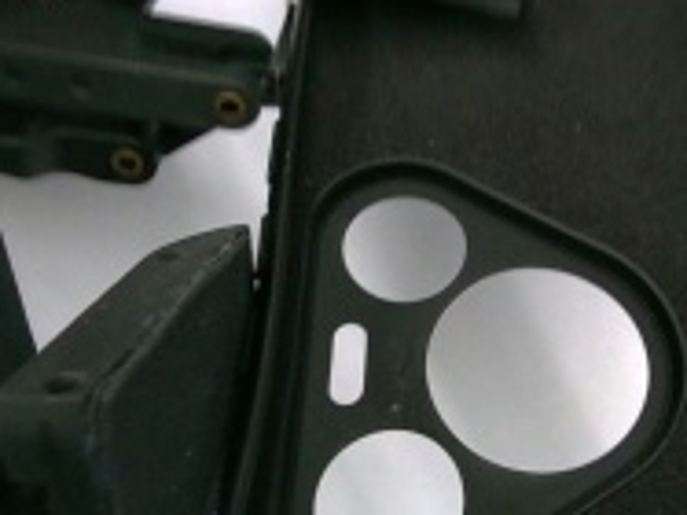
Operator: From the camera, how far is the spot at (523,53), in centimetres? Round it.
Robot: 12 cm.
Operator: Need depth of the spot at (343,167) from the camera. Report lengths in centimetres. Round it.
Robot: 11 cm.
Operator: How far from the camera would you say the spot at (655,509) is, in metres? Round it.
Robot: 0.09 m.
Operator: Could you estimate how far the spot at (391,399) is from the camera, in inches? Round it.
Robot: 4 in.
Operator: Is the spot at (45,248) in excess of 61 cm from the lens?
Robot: No.
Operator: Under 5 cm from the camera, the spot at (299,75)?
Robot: No.
